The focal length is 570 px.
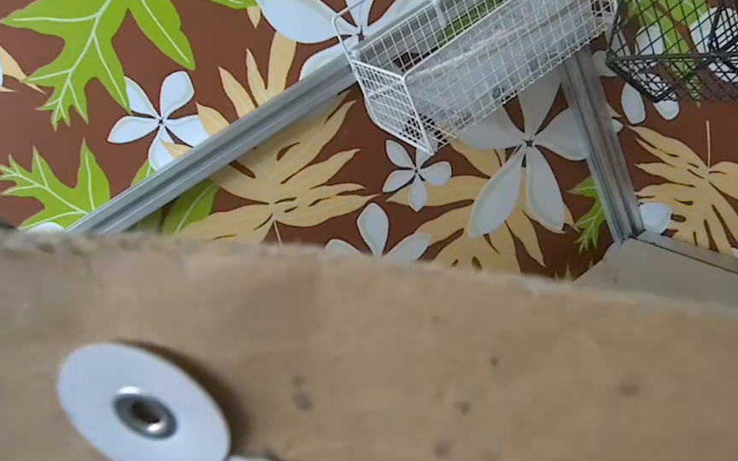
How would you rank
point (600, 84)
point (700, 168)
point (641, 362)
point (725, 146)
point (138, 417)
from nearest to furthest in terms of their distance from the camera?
point (641, 362), point (138, 417), point (725, 146), point (700, 168), point (600, 84)

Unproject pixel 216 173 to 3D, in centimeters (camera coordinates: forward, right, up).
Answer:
(69.5, -17.2, 5.7)

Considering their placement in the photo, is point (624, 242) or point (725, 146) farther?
point (624, 242)

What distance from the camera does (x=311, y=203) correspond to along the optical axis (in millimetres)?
738

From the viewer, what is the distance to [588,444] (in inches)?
2.38

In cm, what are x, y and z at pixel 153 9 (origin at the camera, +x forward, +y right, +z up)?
(64.5, -21.8, 20.8)

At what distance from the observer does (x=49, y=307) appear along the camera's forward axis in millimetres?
83

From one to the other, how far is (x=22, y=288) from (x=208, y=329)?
28mm

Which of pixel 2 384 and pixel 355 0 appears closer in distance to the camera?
pixel 2 384

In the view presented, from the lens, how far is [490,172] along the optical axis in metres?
0.809

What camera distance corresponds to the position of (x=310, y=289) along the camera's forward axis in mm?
66

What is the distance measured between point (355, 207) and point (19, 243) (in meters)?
0.679

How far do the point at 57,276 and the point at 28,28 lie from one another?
635mm

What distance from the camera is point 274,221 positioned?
2.385ft

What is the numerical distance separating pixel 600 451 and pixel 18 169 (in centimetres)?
69.3

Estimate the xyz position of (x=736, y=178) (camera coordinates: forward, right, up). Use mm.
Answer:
(651, 441, 56)

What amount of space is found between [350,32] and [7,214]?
16.30 inches

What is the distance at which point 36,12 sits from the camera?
2.019 ft

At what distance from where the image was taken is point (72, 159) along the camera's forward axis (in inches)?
25.48

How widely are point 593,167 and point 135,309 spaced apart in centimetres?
87.0

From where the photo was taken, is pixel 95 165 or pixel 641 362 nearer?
pixel 641 362

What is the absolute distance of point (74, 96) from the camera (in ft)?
2.093

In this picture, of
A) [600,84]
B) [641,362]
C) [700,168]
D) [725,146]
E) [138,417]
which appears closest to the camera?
[641,362]
